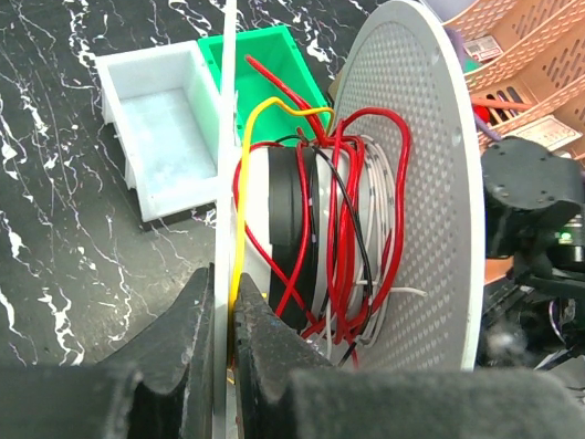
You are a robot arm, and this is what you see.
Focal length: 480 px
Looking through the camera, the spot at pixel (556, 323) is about 58.8 centimeters away.
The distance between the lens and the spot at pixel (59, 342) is 45.7 centimeters.
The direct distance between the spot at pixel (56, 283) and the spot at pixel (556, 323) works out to 56.1 centimeters.
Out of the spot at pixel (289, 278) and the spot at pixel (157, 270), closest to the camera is the spot at pixel (289, 278).
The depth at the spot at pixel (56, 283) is 47.4 centimeters.
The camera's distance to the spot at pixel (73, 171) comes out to 52.2 centimeters.
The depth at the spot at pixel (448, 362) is 13.2 centimeters.
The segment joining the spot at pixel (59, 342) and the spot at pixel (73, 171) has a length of 19.1 centimeters.
